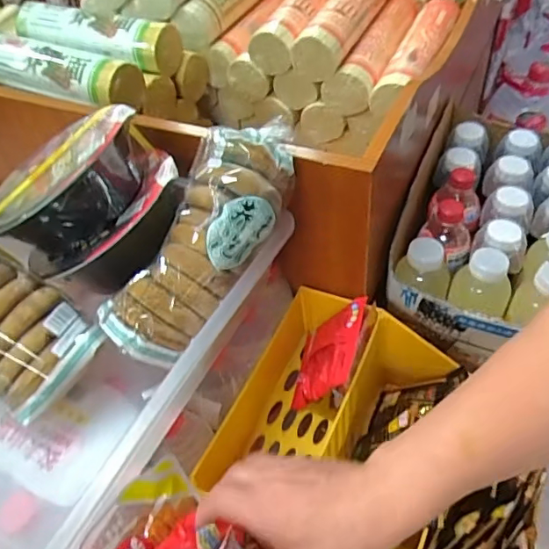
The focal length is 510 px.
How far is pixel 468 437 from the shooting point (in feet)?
0.996

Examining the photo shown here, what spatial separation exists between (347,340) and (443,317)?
0.140 meters

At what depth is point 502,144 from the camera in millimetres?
736

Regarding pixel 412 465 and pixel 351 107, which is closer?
pixel 412 465

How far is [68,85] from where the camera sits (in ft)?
1.982

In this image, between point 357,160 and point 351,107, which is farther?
point 351,107

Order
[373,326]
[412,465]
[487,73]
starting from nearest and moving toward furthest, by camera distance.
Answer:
[412,465]
[373,326]
[487,73]

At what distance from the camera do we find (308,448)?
548 millimetres

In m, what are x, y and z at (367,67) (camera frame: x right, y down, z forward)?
(0.120, -0.267, 0.651)

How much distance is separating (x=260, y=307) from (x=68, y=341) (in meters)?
0.233

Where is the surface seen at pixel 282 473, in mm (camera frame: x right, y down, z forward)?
(5, 138, 359)

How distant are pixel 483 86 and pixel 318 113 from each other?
0.807 meters

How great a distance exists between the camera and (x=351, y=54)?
65.0cm

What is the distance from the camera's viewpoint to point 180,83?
2.278 ft

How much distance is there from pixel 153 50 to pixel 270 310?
0.361 meters

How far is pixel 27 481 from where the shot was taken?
1.388 ft

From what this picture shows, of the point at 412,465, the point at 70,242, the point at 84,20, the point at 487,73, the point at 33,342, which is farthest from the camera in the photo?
the point at 487,73

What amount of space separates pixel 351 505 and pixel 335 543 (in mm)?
25

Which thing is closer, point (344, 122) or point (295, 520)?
point (295, 520)

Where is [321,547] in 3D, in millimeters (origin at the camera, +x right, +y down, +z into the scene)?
(30, 171, 327)

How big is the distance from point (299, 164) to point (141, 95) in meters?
0.271

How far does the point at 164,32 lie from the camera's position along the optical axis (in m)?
0.633

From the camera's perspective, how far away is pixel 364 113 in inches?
26.76
